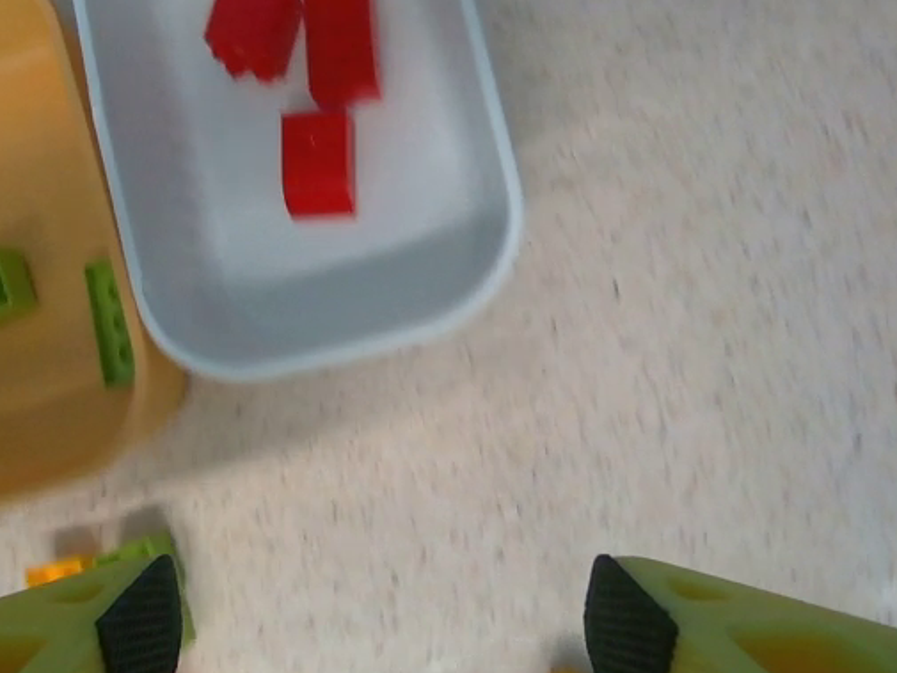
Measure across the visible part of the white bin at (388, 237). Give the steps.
Actual size ≈ 16.3 cm
Edges: (103, 155), (491, 69)
Size in pixels = √((491 - 103)² + (155 - 69)²) = 397 px
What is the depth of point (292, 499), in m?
0.339
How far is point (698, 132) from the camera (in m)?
0.313
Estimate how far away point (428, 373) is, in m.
0.330
